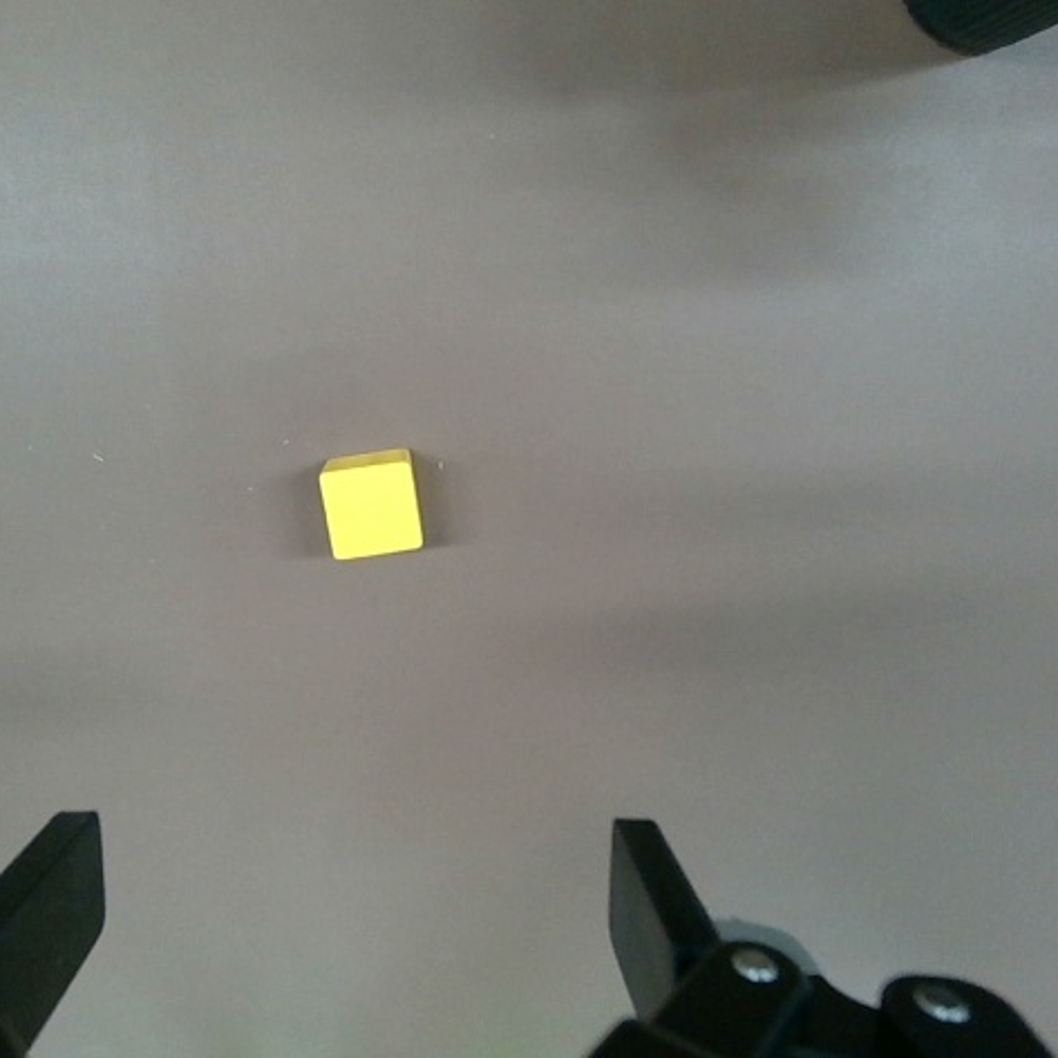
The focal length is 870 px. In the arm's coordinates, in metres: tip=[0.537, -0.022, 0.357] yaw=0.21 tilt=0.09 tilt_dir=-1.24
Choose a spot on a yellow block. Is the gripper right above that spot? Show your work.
Yellow block: pixel (367, 488)
Where the gripper would land: (389, 517)
Gap right in the picture: about -0.011 m
Gap up in the picture: about 0.016 m
Picture right, in the arm's axes = (cos(yaw), sin(yaw)) = (cos(0.21), sin(0.21)) = (0.978, 0.208)
Picture up, in the arm's axes = (-sin(yaw), cos(yaw)) = (-0.208, 0.978)
Move = gap right * picture right + gap up * picture up = -0.011 * (0.978, 0.208) + 0.016 * (-0.208, 0.978) = (-0.014, 0.013) m
Target = tip + move = (0.537, -0.022) + (-0.014, 0.013) = (0.523, -0.009) m
Distance to move = sqrt((-0.014)^2 + 0.013^2) = 0.019 m
Lined up (within 0.02 m)? 0.019 < 0.02, so yes
